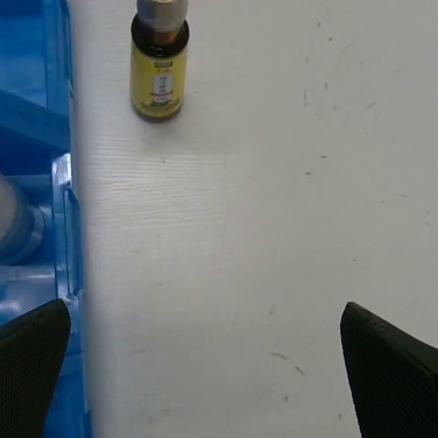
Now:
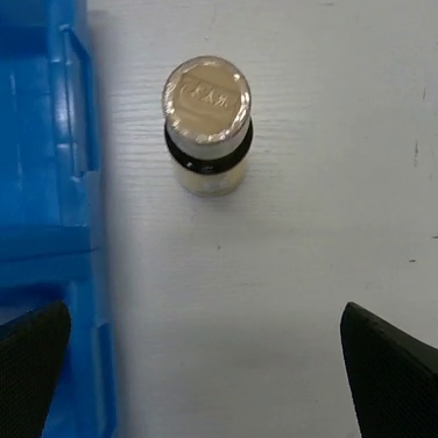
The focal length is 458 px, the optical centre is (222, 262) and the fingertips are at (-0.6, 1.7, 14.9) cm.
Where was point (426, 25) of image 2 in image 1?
[305, 14]
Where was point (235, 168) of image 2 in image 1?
[179, 58]
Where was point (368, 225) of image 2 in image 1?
[275, 147]
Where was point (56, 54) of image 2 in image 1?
out of view
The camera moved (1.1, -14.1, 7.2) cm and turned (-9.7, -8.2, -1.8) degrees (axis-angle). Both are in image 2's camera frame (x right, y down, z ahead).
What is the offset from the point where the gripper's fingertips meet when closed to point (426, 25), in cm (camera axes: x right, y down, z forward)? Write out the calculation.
In image 1: (305, 14)
Lens distortion: small
Corrected for the turn = (305, 14) rotated by (9.7, 8.2, 1.8) degrees = (400, -107)
Shift in y = -107 - 25 = -132 px
Pixels from centre = -107 - 262 = -369 px
Depth = (focal length · move down - pixels from centre · move ahead) / shift = (458 · (-14.1) - (-369) · 7.2) / (-132) = (-6457.8 - (-2656.8)) / (-132) = -3801 / (-132) = 28.8 cm
Right of the camera ≈ 13.0 cm
Down from the camera ≈ -15.1 cm
Offset = (right, down, depth) - fingertips = (13.0, -15.1, 28.8) - (-0.6, 1.7, 14.9) = (13.6, -16.8, 13.9) cm
Between the fingers? no
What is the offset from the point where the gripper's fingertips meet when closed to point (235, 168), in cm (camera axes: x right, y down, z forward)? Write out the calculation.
In image 1: (179, 58)
Lens distortion: small
Corrected for the turn = (179, 58) rotated by (9.7, 8.2, 1.8) degrees = (252, -43)
Shift in y = -43 - 168 = -211 px
Pixels from centre = -43 - 262 = -305 px
Depth = (focal length · move down - pixels from centre · move ahead) / shift = (458 · (-14.1) - (-305) · 7.2) / (-211) = (-6457.8 - (-2196)) / (-211) = -4261.8 / (-211) = 20.2 cm
Right of the camera = (x - centre x) · depth / focal length = (235 - 222) · 20.2 / 458 = 0.6 cm
Down from the camera = (y - centre y) · depth / focal length = (168 - 262) · 20.2 / 458 = -4.1 cm
Offset = (right, down, depth) - fingertips = (0.6, -4.1, 20.2) - (-0.6, 1.7, 14.9) = (1.2, -5.8, 5.3) cm
Between the fingers? no
